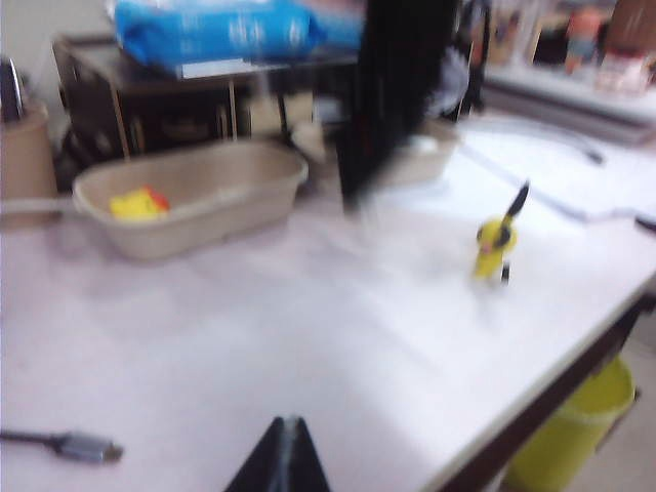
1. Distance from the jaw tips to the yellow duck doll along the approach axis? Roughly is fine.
27 centimetres
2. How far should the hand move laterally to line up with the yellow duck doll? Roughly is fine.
15 centimetres to the left
